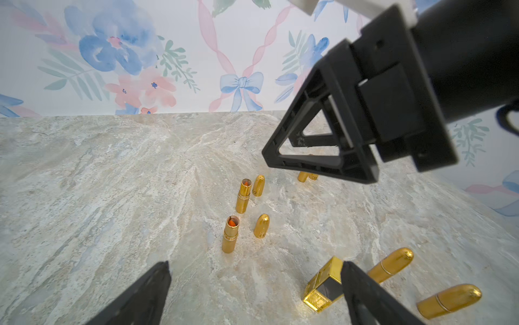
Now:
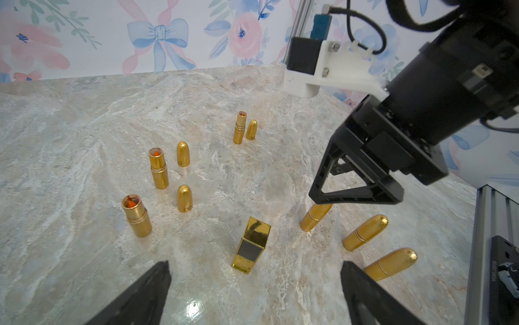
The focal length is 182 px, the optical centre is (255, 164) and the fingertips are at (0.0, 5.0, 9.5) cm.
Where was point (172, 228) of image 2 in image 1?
[249, 250]
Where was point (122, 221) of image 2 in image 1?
[212, 236]
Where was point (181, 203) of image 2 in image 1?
[258, 229]
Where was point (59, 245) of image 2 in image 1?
[169, 245]
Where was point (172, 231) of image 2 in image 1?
[249, 253]
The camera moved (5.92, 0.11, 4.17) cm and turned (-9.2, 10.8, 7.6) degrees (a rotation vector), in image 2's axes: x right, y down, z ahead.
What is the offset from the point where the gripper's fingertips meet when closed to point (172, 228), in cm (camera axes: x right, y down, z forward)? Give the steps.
Match in image 1: (249, 250)
Lens distortion: small
Without the rotation = (249, 250) rotated by (9.2, -10.8, -7.6) degrees = (225, 220)
Disparity in x = 225 - 172 = 53 px
Pixels from centre = 225 - 255 = -30 px
Depth = (focal length * move right - pixels from centre * move ahead) / disparity = (182 * 5.92 - (-30) * 4.17) / 53 = (1077.44 - (-125.1)) / 53 = 1202.54 / 53 = 22.7 cm
Right of the camera ~ -10.4 cm
Down from the camera ~ 7.4 cm
From the fingertips = (right, down, depth) - fingertips = (-10.4, 7.4, 22.7) - (0.0, 5.0, 9.5) = (-10.4, 2.4, 13.2) cm
If I closed now, would that point be between the fingertips? no
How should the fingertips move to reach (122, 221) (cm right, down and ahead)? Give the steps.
Match in image 1: (212, 236)
Lens distortion: small
Without the rotation = (212, 236) rotated by (9.2, -10.8, -7.6) degrees = (185, 214)
Disparity in x = 185 - 122 = 63 px
Pixels from centre = 185 - 255 = -70 px
Depth = (focal length * move right - pixels from centre * move ahead) / disparity = (182 * 5.92 - (-70) * 4.17) / 63 = (1077.44 - (-291.9)) / 63 = 1369.34 / 63 = 21.7 cm
Right of the camera ~ -15.9 cm
Down from the camera ~ 6.4 cm
From the fingertips = (right, down, depth) - fingertips = (-15.9, 6.4, 21.7) - (0.0, 5.0, 9.5) = (-15.9, 1.4, 12.2) cm
If I closed now, would that point be between the fingertips? no
